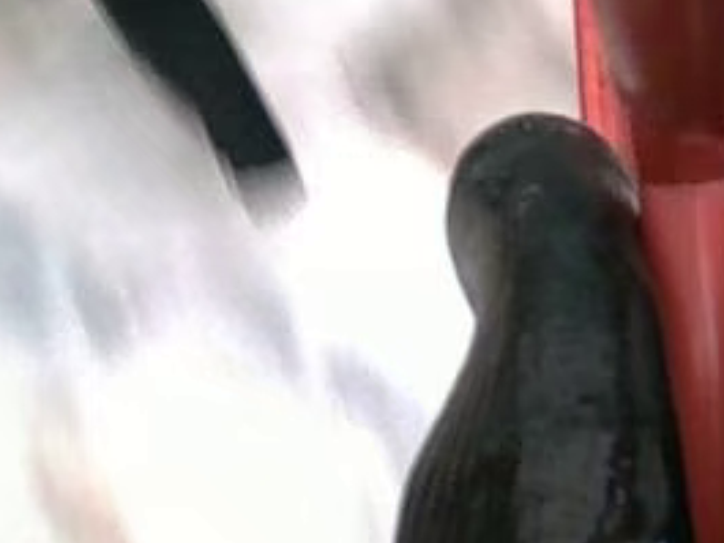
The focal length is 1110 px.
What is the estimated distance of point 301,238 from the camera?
99.0 centimetres

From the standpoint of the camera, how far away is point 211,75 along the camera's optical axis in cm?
84.6

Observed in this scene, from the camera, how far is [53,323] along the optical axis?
987mm

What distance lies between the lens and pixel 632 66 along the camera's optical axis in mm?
72

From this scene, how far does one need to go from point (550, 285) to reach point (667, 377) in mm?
10

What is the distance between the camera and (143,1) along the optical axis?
2.615ft

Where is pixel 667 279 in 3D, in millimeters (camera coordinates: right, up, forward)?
(21, -1, 75)

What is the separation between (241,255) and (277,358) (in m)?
0.116

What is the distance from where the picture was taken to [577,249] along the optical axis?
0.077 meters

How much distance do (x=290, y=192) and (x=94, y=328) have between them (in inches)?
8.08

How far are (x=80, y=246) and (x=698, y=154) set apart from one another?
99.4 cm

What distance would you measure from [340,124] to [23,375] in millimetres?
357

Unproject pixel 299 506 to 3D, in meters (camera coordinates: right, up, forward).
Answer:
(-0.043, -0.175, 0.846)

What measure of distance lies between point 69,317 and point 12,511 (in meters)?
0.172

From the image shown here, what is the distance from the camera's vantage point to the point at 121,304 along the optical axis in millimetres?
985

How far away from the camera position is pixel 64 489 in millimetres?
895

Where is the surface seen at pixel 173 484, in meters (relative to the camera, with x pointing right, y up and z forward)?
(-0.139, -0.162, 0.878)

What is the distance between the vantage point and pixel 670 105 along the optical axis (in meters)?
0.073
